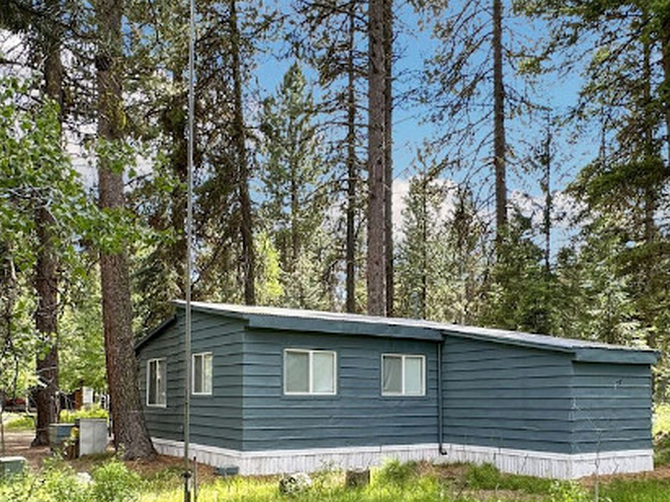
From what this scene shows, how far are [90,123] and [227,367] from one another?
5.88m

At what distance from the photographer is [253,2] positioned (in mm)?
14885

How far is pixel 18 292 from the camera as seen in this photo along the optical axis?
165 inches

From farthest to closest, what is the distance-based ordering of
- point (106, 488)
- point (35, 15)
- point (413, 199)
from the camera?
point (413, 199)
point (106, 488)
point (35, 15)

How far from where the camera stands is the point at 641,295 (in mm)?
13168

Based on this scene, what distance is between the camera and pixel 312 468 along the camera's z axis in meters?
10.7

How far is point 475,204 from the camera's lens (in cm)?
1762

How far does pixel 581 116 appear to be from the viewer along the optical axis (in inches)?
531

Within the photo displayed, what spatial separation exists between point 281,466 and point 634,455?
20.1 ft

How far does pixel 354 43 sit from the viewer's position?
16460mm

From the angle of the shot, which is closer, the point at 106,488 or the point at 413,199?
the point at 106,488

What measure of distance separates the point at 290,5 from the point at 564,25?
6.22 m

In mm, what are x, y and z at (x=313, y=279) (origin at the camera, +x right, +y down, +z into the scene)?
(-1154, 1728, 35102)

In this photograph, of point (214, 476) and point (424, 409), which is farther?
point (424, 409)

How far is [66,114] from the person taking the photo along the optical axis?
1249 cm

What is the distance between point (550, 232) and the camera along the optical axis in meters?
18.0

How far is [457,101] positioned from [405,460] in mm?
9797

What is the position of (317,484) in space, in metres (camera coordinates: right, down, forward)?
(-0.23, 3.09, 7.94)

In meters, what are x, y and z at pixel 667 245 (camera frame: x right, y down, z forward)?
(6.36, -0.07, 11.83)

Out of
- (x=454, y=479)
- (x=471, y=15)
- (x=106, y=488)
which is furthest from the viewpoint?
(x=471, y=15)

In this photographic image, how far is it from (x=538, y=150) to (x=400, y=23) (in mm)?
5207

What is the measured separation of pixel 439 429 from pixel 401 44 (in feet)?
31.2

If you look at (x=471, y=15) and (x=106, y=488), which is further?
(x=471, y=15)
